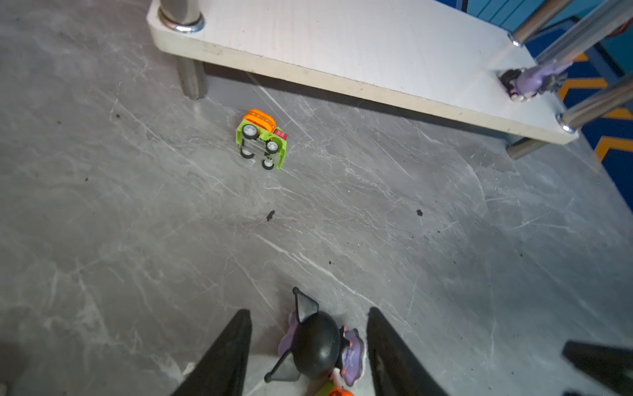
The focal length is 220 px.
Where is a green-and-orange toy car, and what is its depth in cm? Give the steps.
Location: (260, 139)
Edge pixels: (238, 126), (285, 152)
Size in pixels = √((285 - 238)² + (152 - 126)²) = 54 px
Physical size ≈ 4.4 cm
Depth = focal length × physical size / size in pixels = 220 × 4.4 / 54 = 17.9 cm
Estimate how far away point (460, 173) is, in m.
0.297
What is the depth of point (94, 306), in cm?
14.1
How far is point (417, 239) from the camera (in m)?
0.235
